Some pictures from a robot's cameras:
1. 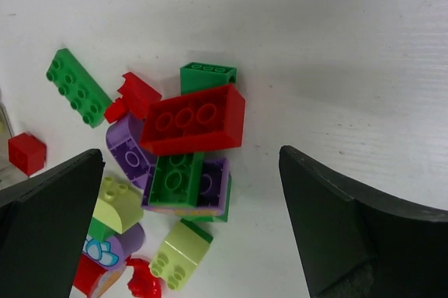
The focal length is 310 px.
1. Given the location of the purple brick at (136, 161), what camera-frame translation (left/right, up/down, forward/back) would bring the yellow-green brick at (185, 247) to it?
3.8 centimetres to the left; 6.3 centimetres up; 0.6 centimetres forward
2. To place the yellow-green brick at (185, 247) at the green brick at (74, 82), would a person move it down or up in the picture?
up
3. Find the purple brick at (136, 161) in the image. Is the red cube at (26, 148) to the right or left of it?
left
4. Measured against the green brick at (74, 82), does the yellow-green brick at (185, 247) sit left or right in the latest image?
right
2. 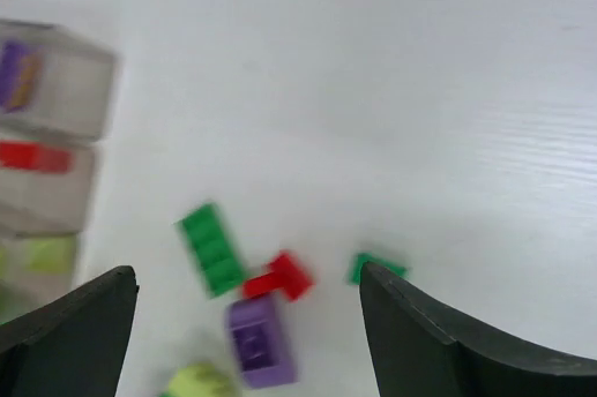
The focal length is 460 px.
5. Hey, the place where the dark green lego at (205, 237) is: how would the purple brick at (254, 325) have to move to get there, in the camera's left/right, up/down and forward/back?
3.6 centimetres to the left; 5.8 centimetres up; 2.8 centimetres forward
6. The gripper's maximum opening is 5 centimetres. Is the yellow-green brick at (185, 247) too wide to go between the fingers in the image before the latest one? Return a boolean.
false
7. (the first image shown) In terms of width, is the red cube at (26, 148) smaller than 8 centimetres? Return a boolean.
true
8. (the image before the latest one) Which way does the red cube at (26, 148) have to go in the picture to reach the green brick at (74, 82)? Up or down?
up
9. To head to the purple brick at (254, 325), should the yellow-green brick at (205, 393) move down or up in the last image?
up
